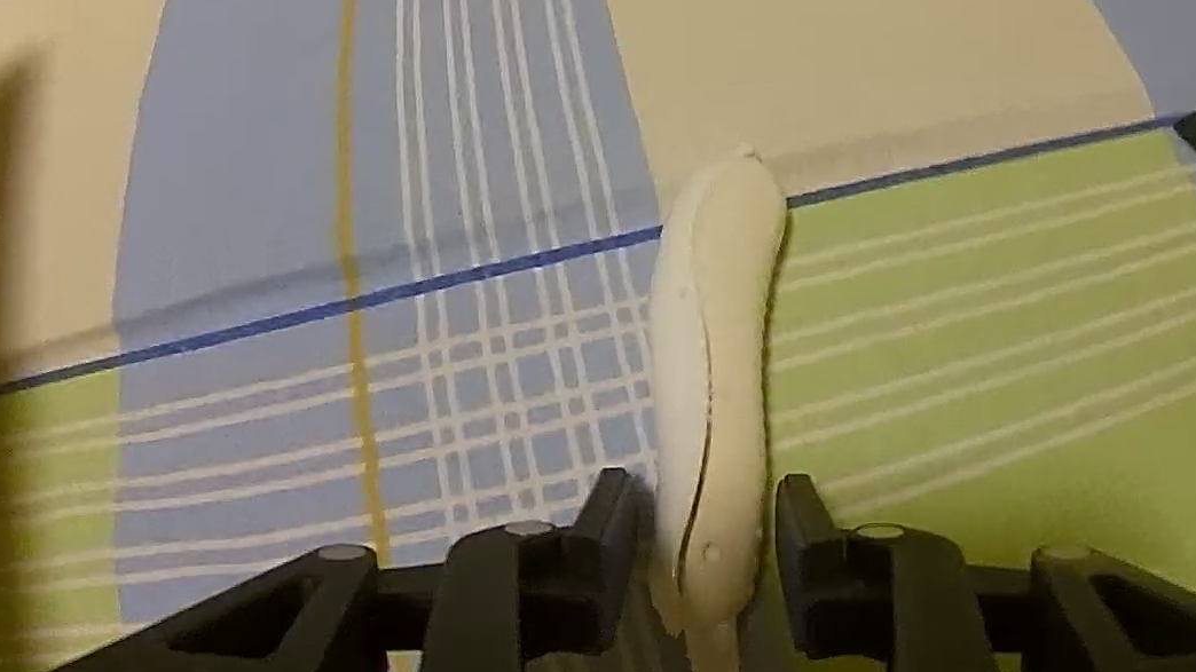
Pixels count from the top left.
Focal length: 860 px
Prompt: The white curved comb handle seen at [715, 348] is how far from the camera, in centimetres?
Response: That's 17.1 cm.

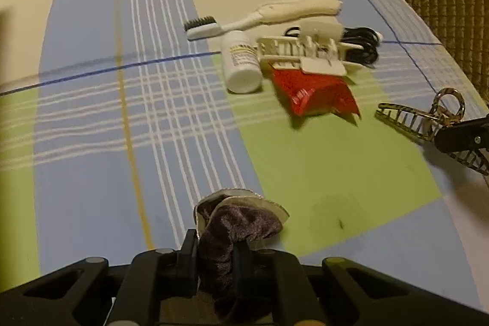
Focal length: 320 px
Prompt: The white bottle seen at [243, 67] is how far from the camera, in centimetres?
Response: That's 21.7 cm.

